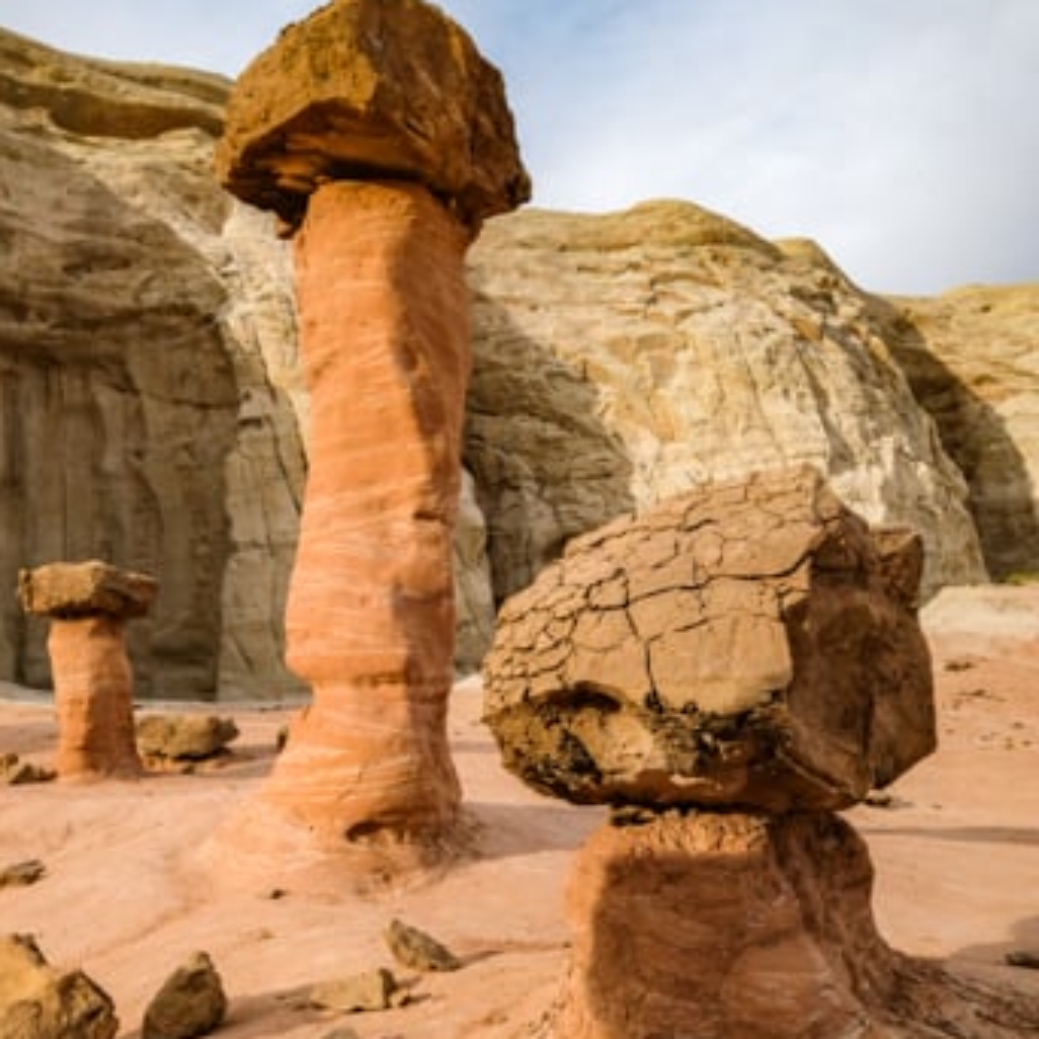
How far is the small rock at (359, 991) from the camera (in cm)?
296.3
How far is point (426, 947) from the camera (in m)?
3.328
